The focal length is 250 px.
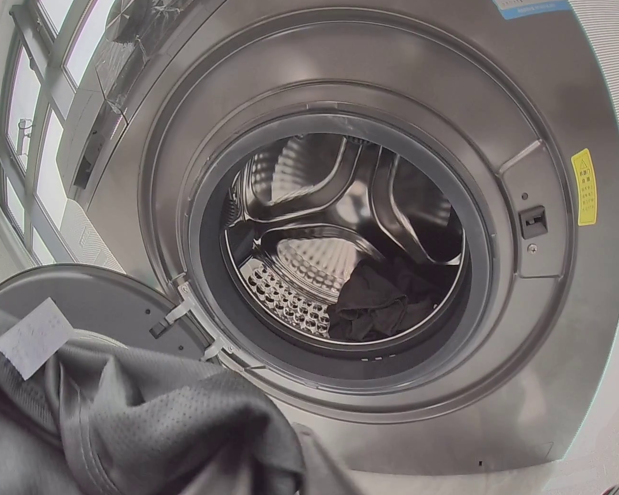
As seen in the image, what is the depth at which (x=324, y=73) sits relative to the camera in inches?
6.51

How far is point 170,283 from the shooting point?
316 millimetres

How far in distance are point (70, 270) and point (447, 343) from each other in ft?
1.48

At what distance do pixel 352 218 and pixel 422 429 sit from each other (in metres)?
0.38

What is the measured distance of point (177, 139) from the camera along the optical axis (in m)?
0.22

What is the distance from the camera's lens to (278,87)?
0.18 meters

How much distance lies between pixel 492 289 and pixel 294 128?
0.21 metres

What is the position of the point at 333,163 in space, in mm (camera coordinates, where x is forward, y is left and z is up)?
(468, -46, 157)

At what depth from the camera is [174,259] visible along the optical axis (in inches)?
11.53

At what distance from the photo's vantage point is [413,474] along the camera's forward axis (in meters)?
0.35

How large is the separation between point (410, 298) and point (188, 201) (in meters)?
0.32

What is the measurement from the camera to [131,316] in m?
0.26

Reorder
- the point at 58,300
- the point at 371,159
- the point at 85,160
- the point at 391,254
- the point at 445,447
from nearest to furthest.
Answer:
the point at 58,300, the point at 85,160, the point at 445,447, the point at 371,159, the point at 391,254

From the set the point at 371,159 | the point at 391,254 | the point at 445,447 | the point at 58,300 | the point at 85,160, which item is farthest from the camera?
the point at 391,254

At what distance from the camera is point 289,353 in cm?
33.9

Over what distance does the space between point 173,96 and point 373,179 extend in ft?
1.16

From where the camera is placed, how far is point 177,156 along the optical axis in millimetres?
225

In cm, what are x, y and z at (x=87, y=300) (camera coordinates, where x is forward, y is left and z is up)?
(22.9, 27.5, -5.6)

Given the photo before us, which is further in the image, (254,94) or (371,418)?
(371,418)

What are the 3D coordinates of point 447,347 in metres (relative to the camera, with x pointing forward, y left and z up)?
(0.229, -0.145, -0.096)

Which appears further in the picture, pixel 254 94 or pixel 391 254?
pixel 391 254

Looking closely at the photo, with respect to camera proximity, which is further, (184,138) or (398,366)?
(398,366)

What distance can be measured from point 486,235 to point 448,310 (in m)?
0.13
